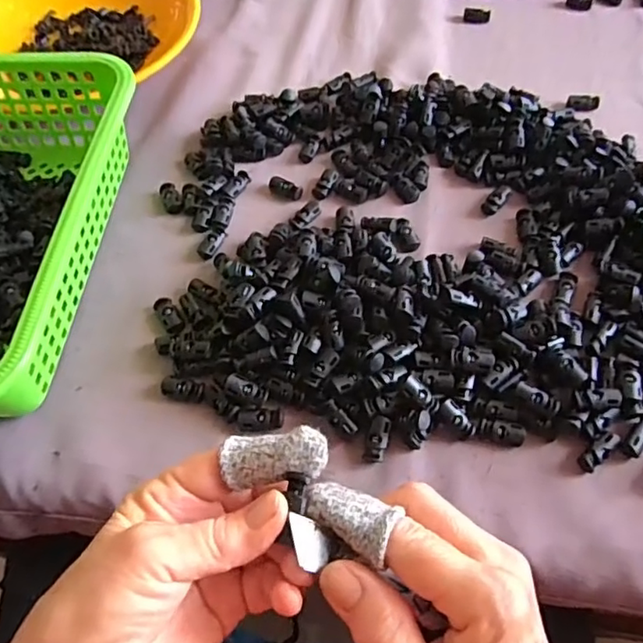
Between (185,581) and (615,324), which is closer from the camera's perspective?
(185,581)

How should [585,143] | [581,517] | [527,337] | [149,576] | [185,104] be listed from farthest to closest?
[185,104] > [585,143] > [527,337] > [581,517] > [149,576]

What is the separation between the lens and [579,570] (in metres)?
0.308

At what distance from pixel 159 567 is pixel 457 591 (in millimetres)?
107

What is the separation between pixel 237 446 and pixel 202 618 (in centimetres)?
7.1

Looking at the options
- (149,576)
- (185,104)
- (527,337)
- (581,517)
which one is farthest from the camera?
(185,104)

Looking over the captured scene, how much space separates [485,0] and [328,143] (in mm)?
270

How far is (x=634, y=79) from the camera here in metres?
0.509

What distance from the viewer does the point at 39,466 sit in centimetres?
35.3

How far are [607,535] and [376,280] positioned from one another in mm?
201

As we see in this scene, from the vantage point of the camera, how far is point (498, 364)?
1.151 ft

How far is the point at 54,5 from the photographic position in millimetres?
596

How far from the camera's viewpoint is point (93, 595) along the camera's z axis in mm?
204

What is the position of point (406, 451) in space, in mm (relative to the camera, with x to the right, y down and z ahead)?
(52, 79, 343)

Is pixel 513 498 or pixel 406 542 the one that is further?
pixel 513 498

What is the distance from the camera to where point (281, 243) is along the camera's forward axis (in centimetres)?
41.4

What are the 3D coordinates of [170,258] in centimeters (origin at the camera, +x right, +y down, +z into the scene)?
(-11.4, -4.8, 43.2)

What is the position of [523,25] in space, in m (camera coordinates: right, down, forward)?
(0.206, -0.302, 0.560)

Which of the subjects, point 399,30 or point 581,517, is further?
point 399,30

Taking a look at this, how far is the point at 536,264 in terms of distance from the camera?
1.322 ft

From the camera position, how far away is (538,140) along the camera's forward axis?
442 millimetres

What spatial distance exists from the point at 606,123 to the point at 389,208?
0.723 feet

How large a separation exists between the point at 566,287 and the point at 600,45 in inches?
12.13
